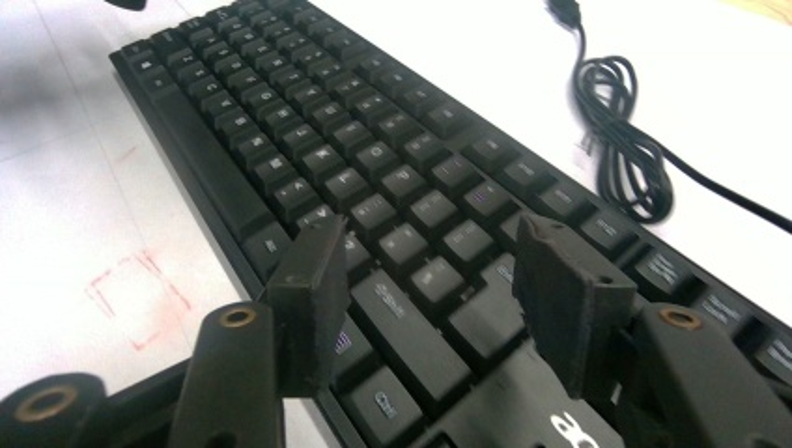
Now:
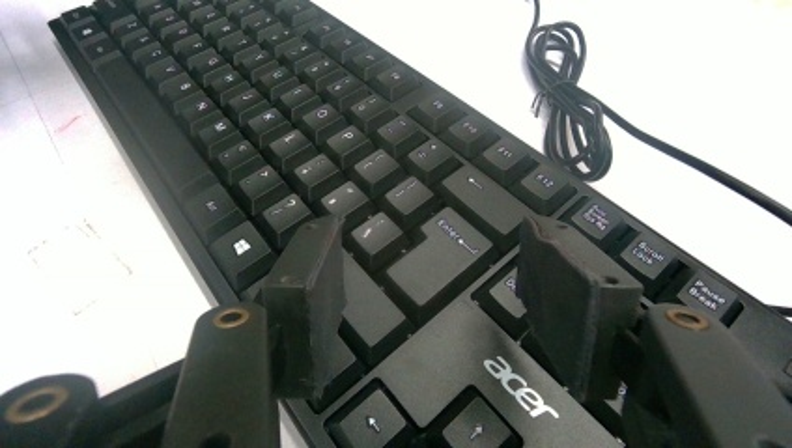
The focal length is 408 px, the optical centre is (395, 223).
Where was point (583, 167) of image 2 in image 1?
[641, 210]
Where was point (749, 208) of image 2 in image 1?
out of view
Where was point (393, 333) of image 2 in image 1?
[457, 385]
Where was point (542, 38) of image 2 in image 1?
[591, 71]
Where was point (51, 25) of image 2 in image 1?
[112, 58]
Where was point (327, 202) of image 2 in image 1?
[385, 244]
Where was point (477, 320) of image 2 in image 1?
[542, 373]
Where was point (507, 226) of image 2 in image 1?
hidden
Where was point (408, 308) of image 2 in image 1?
[469, 357]
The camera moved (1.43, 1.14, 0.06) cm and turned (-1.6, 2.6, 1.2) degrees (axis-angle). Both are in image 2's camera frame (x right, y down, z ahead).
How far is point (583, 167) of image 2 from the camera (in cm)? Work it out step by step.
In image 1: (641, 210)
Lens distortion: small
With the camera's turn undone = (641, 210) rotated by (1.6, -2.6, -1.2) degrees = (616, 194)
Shift in x = 616 - 583 = 33 px
Pixels from centre = 616 - 395 = 221 px
Depth = (focal length × move right - pixels from centre × move ahead) / shift = (408 × 1.43 - 221 × 0.06) / 33 = (583.44 - 13.26) / 33 = 570.18 / 33 = 17.3 cm
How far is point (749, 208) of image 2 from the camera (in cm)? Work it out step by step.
In image 1: out of view, so can't triangulate
Depth ≈ 16.8 cm
